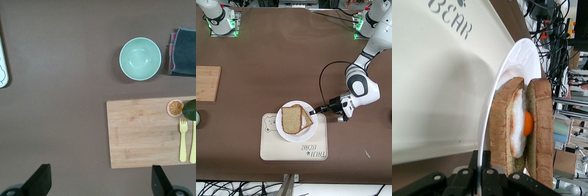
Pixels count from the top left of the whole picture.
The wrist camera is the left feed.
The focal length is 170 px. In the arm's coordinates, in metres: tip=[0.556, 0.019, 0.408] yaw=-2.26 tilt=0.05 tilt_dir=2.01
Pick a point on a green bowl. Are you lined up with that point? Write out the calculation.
Green bowl: at (139, 59)
Spot straight below the gripper: (112, 105)
Offset right in the image ~ 0.088 m
Offset up in the image ~ 0.146 m
Image right, in the arm's axes = (cos(yaw), sin(yaw)) = (cos(-2.26), sin(-2.26)) = (-0.636, -0.772)
Image up, in the arm's axes = (-sin(yaw), cos(yaw)) = (0.772, -0.636)
Move = offset right * image right + offset up * image up = 0.088 * (-0.636, -0.772) + 0.146 * (0.772, -0.636) = (0.057, -0.161) m
Goal = tip + move = (0.556, 0.019) + (0.057, -0.161) = (0.613, -0.142) m
Length of the move = sqrt(0.057**2 + (-0.161)**2) = 0.171 m
Lined up (within 0.02 m)? 0.171 >= 0.02, so no
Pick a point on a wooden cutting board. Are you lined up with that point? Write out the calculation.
Wooden cutting board: at (148, 132)
Spot straight below the gripper: (112, 105)
Offset right in the image ~ 0.121 m
Offset up in the image ~ -0.093 m
Image right, in the arm's axes = (cos(yaw), sin(yaw)) = (cos(-2.26), sin(-2.26)) = (-0.636, -0.772)
Image up, in the arm's axes = (-sin(yaw), cos(yaw)) = (0.772, -0.636)
Move = offset right * image right + offset up * image up = 0.121 * (-0.636, -0.772) + (-0.093) * (0.772, -0.636) = (-0.149, -0.034) m
Goal = tip + move = (0.556, 0.019) + (-0.149, -0.034) = (0.407, -0.015) m
Length of the move = sqrt((-0.149)**2 + (-0.034)**2) = 0.153 m
Lined up (within 0.02 m)? 0.153 >= 0.02, so no
